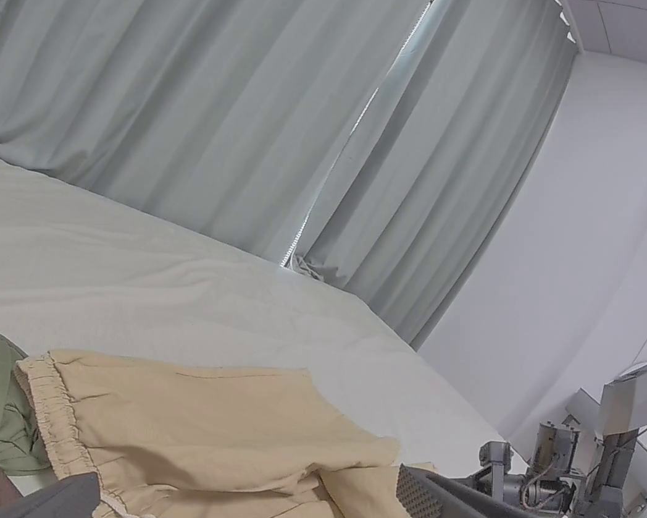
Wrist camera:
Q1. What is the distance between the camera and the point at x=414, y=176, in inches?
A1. Approximately 64.5 in.

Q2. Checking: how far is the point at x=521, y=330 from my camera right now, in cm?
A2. Close to 195.5 cm.

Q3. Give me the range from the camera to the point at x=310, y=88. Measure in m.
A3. Roughly 1.198 m.

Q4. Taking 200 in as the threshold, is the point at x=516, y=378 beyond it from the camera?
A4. No.

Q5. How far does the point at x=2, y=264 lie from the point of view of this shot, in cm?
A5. Maybe 31.0 cm.

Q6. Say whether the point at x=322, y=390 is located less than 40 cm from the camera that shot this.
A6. No.

